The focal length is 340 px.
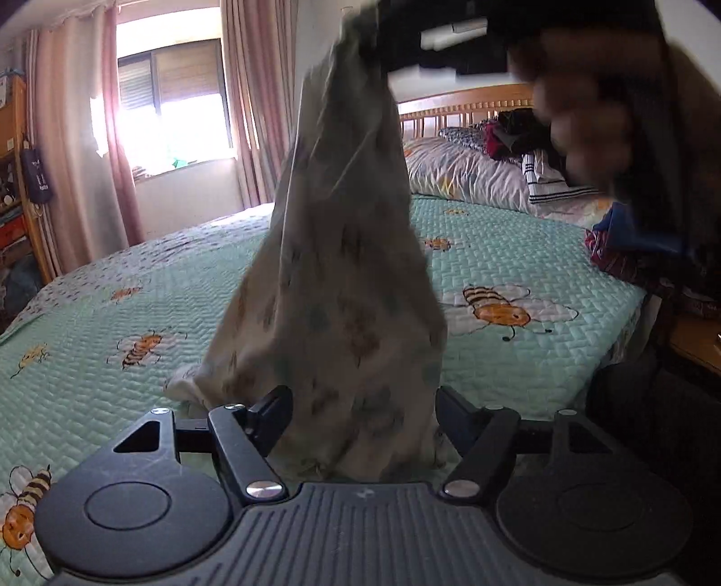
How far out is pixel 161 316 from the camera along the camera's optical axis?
0.529 meters

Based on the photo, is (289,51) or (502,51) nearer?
(502,51)

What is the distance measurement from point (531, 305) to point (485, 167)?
758 mm

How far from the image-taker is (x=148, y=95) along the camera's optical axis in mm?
2177

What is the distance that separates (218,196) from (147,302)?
206.7 cm

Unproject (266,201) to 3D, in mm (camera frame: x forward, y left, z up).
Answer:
(2485, 777, 869)

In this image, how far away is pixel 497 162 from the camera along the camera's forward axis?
3.092 ft

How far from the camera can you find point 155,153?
2291 mm

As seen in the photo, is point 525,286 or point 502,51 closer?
point 502,51

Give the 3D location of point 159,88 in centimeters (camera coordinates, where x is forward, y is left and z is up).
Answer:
(221.0, 193.5, 210.5)

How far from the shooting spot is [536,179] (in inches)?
31.01

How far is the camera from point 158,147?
2.336 meters

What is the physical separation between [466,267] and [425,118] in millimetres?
1592

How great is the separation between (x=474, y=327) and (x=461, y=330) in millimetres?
18

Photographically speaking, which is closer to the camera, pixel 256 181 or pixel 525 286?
pixel 525 286

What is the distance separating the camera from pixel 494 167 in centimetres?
94.9

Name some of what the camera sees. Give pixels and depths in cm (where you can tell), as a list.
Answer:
- hanging garment (343, 271)
- headboard (464, 102): 145.9 cm
- bed (518, 253): 58.1 cm

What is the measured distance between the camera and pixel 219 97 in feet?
8.173
